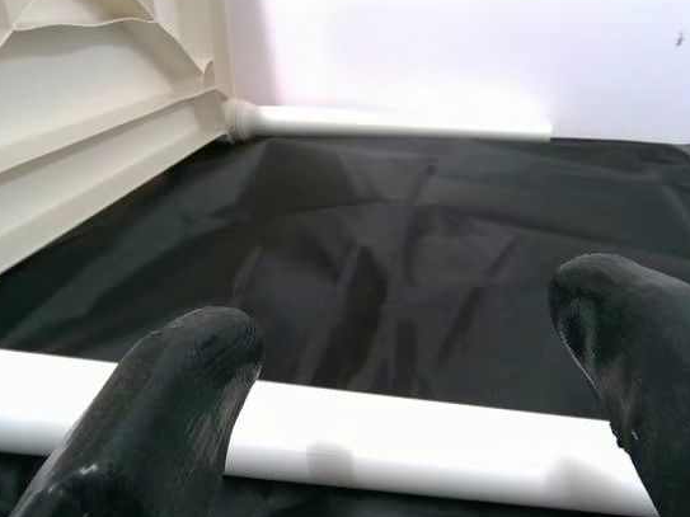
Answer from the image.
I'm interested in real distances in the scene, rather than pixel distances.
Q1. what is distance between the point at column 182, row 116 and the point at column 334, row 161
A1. Approximately 15.5 cm.

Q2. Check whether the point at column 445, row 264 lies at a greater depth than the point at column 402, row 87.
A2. no

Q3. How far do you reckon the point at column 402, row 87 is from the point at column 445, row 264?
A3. Around 39.0 cm, point to point.

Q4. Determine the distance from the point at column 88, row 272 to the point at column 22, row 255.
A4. ~6.3 cm

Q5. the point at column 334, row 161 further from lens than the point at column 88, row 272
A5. yes

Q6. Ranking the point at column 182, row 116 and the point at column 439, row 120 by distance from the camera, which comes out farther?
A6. The point at column 439, row 120 lies farther out.

